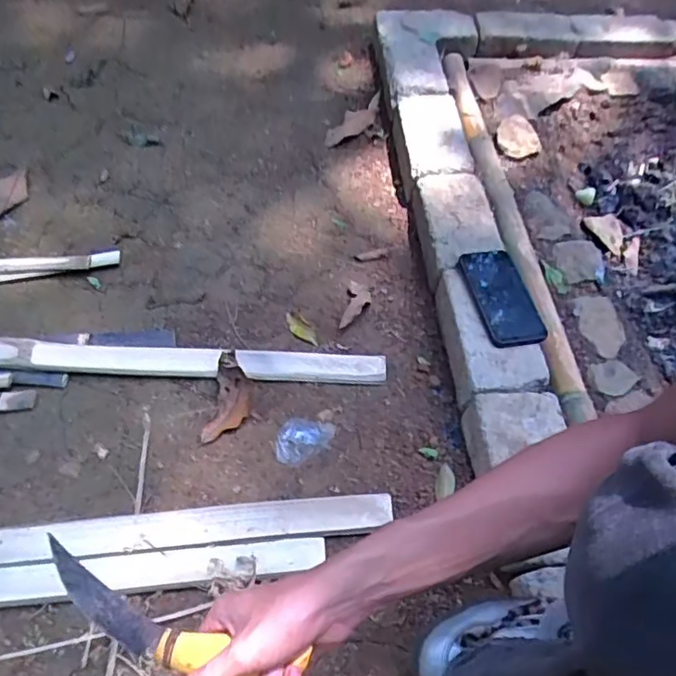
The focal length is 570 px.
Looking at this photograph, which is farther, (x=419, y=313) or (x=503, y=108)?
(x=503, y=108)

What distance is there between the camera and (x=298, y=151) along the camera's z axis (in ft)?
3.609

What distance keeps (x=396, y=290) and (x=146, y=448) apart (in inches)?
17.73

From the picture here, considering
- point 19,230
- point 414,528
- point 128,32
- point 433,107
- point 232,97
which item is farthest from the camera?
point 128,32

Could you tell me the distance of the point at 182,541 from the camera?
2.116ft

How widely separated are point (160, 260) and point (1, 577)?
510 millimetres

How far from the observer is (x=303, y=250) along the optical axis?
95.3 cm

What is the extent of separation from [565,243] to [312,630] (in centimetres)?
75.8

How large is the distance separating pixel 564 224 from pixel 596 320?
8.03 inches

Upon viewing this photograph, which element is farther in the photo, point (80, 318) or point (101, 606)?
point (80, 318)

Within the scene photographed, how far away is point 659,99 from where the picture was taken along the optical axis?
4.045ft

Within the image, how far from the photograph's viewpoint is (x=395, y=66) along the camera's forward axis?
1.176m

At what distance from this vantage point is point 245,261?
921 millimetres

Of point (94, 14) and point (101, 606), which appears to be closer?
point (101, 606)

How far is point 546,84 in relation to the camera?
3.855 feet

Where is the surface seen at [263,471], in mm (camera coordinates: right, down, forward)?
(-95, 170, 721)

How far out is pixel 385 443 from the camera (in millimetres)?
760

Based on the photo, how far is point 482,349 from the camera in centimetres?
76.5

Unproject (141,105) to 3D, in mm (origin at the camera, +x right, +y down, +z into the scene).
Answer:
(-391, -461, 1154)

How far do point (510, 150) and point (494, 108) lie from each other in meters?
0.129

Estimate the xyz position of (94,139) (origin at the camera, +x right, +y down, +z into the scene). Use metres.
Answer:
(-0.468, -0.378, 1.107)

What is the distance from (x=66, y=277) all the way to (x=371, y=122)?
0.642m

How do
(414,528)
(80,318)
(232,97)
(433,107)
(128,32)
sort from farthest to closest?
1. (128,32)
2. (232,97)
3. (433,107)
4. (80,318)
5. (414,528)
